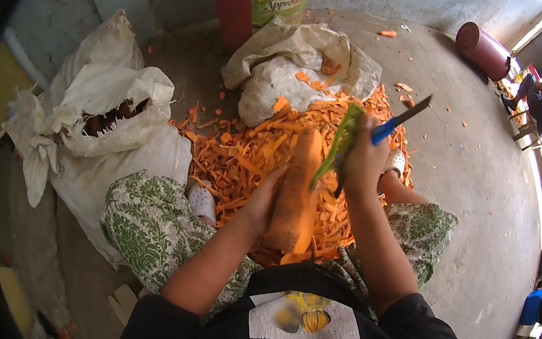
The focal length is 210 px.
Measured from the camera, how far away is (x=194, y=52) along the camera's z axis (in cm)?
90.8

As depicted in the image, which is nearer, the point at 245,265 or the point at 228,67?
the point at 245,265

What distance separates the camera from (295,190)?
29.7 cm

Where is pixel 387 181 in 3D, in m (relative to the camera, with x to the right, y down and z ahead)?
(0.399, 0.044, 0.660)

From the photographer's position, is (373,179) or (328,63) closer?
(373,179)

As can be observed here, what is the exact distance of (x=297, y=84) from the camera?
0.754m

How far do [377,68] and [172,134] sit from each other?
2.600ft

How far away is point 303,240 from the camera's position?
0.285 m

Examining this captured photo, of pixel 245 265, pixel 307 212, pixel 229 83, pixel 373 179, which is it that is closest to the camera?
pixel 373 179

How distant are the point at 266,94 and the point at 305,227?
539mm

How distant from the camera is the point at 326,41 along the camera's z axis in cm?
76.4

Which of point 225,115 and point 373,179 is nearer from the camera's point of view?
point 373,179

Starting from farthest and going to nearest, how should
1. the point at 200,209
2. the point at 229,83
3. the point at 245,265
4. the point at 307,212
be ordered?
the point at 229,83 → the point at 200,209 → the point at 245,265 → the point at 307,212

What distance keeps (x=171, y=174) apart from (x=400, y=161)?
0.842m

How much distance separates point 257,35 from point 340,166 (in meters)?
0.697

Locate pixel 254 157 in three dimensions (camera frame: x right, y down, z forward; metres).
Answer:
(-0.053, -0.037, 0.682)

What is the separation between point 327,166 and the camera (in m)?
0.251

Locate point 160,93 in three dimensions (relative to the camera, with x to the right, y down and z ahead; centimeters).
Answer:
(-22.0, -14.4, 35.9)

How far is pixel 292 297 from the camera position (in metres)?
0.268

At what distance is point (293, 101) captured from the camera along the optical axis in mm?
708

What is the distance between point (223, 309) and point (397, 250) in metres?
0.310

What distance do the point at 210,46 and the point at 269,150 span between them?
689 mm

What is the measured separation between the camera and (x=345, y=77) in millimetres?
820
